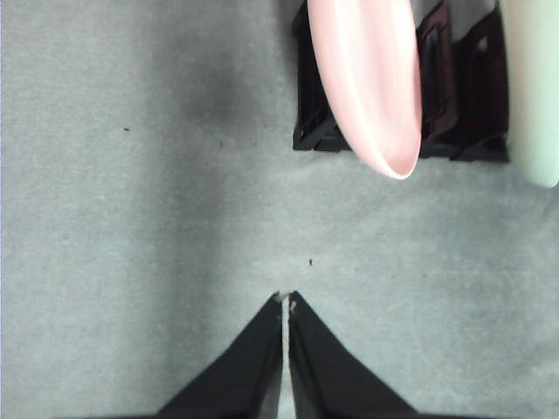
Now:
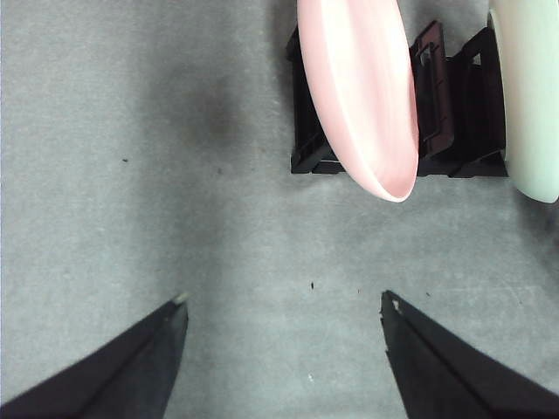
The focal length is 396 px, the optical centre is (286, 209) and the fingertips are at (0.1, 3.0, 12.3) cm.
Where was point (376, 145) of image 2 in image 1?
[379, 123]
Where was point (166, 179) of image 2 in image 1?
[167, 150]
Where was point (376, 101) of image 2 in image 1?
[380, 80]
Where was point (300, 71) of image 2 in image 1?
[305, 47]
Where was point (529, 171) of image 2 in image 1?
[530, 157]
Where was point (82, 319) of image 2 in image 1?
[80, 285]
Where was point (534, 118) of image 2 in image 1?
[538, 101]
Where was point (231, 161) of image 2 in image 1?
[233, 135]
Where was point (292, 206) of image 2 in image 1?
[292, 182]
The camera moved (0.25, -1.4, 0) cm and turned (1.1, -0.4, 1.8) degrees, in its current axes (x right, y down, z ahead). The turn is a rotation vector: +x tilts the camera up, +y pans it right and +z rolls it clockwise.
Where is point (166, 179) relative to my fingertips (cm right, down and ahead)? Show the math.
Match in image 1: (167, 150)
Lens distortion: small
Corrected for the turn = (167, 150) rotated by (-1.1, 0.4, -1.8) degrees = (169, 162)
Disparity in y = 162 - 179 = -17 px
Pixels from centre = 162 - 209 = -47 px
Depth = (focal length * move down - pixels from centre * move ahead) / disparity = (396 * (-1.4) - (-47) * 0) / (-17) = (-554.4 - 0) / (-17) = -554.4 / (-17) = 32.6 cm
Right of the camera = (x - centre x) * depth / focal length = (166 - 286) * 32.6 / 396 = -9.9 cm
Down from the camera = (y - centre y) * depth / focal length = (179 - 209) * 32.6 / 396 = -2.5 cm
Offset = (right, down, depth) - fingertips = (-9.9, -2.5, 32.6) - (0.1, 3.0, 12.3) = (-10.0, -5.5, 20.3) cm
If I closed now, would that point be between the fingertips? no
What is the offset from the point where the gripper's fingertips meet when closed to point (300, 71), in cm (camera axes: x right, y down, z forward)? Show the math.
Match in image 1: (305, 47)
Lens distortion: small
Corrected for the turn = (305, 47) rotated by (-1.1, 0.4, -1.8) degrees = (303, 55)
Disparity in y = 55 - 71 = -16 px
Pixels from centre = 55 - 209 = -154 px
Depth = (focal length * move down - pixels from centre * move ahead) / disparity = (396 * (-1.4) - (-154) * 0) / (-16) = (-554.4 - 0) / (-16) = -554.4 / (-16) = 34.6 cm
Right of the camera = (x - centre x) * depth / focal length = (300 - 286) * 34.6 / 396 = 1.2 cm
Down from the camera = (y - centre y) * depth / focal length = (71 - 209) * 34.6 / 396 = -12.1 cm
Offset = (right, down, depth) - fingertips = (1.2, -12.1, 34.6) - (0.1, 3.0, 12.3) = (1.1, -15.1, 22.3) cm
If I closed now, would that point be between the fingertips? no
